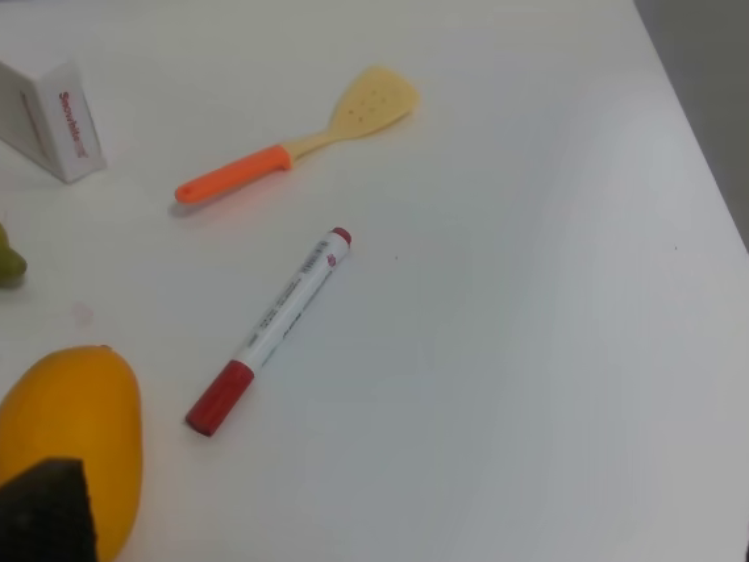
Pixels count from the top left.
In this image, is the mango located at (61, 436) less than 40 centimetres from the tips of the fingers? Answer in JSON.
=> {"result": true}
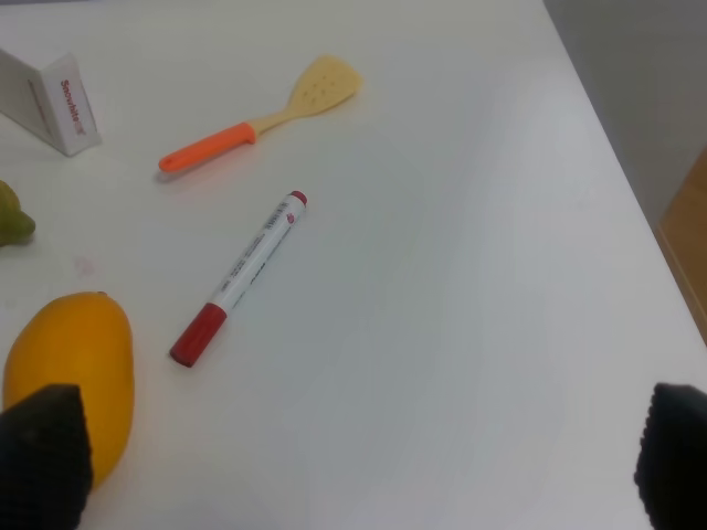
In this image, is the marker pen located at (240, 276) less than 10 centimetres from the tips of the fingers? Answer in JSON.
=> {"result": false}
